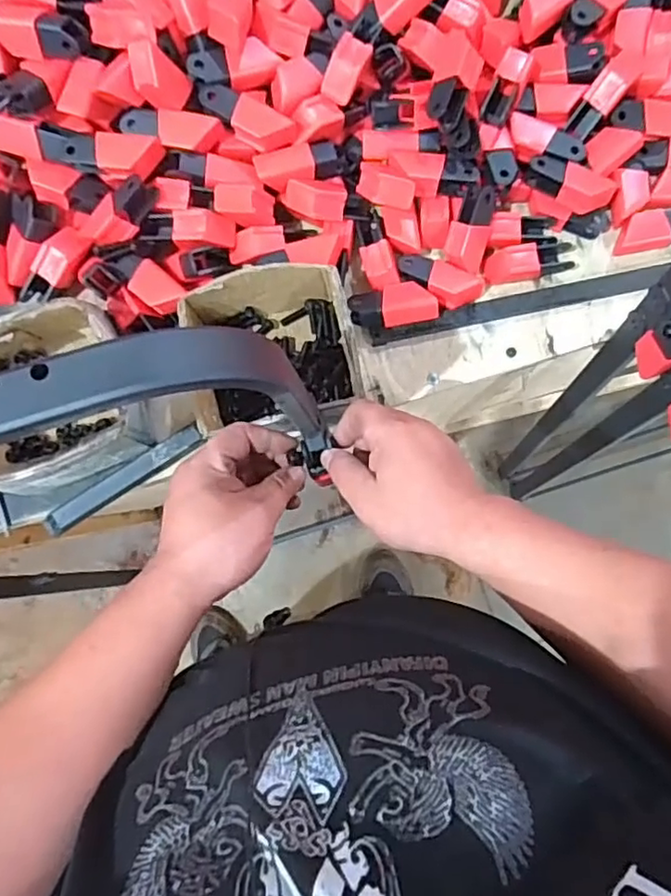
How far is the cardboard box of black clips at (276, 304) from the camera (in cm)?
57.6
